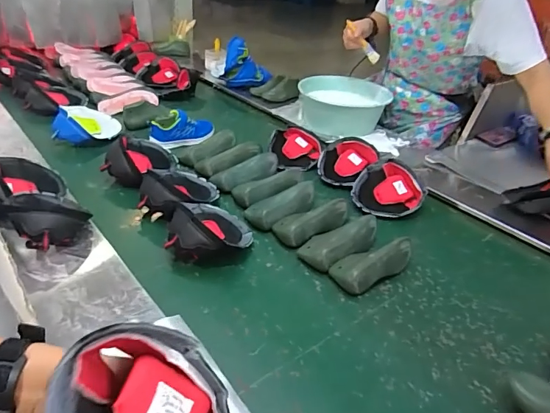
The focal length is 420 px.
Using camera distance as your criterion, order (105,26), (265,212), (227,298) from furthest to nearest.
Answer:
1. (105,26)
2. (265,212)
3. (227,298)

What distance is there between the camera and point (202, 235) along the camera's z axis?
774 millimetres

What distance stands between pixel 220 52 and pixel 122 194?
1131mm

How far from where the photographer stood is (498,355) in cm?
70.9

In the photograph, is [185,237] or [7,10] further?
[7,10]

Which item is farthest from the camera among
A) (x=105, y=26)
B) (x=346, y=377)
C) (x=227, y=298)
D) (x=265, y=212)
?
(x=105, y=26)

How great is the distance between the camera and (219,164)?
112.8 centimetres

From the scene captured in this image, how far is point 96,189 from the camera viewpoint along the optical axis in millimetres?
1038

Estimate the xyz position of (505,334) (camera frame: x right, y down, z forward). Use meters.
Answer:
(0.408, 0.227, 0.755)

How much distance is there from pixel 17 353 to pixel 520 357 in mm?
737

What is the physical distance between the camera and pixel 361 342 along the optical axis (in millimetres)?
703

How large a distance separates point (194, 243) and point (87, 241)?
0.725 feet

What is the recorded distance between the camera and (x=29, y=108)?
1.398m

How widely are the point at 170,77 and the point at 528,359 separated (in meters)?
1.585

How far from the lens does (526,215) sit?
105.3 centimetres

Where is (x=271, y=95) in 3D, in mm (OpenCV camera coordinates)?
(-16, -431, 1621)

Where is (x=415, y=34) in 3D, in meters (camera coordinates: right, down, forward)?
(0.444, -0.544, 1.336)

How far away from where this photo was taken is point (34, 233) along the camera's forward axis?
732mm

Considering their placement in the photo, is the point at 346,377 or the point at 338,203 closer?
the point at 346,377

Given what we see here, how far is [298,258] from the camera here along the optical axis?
0.868 m

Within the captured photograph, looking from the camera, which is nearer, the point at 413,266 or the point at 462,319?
the point at 462,319

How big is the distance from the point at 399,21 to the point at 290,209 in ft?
2.683

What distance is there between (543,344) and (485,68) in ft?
3.137
